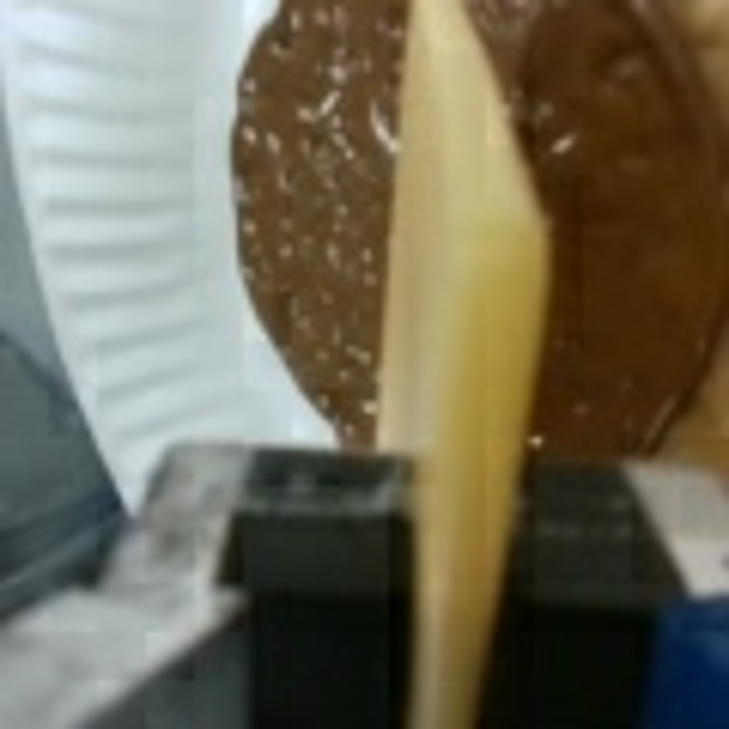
Tell me: pixel (701, 209) or the speckled patty at pixel (306, 227), which is nearer the camera? -> Pixel (701, 209)
Tell me the distance from the viewpoint to pixel (51, 507). Give it in centimeters. No need to be exact. -> 21 cm
Please report the distance between the lens and pixel (106, 69). Give it in centimeters. No need to be exact. -> 16 cm
Compute the depth of pixel (659, 246) in camera coordinates. Give it in centimeters. No need to be exact. -> 10 cm
Let me know the depth of pixel (549, 63). Give it in centimeters. No need to be exact. -> 10 cm
distance from camera to pixel (246, 318) (centimeters)? No need to be exact. -> 17 cm
Estimate how far from the lens pixel (671, 422) is. Give it in centimeters. No need to be exact. -> 10 cm
Give the 3D distance separating the speckled patty at pixel (306, 227) and pixel (659, 246). Give it in centimeters. No need to be exact. -> 5 cm
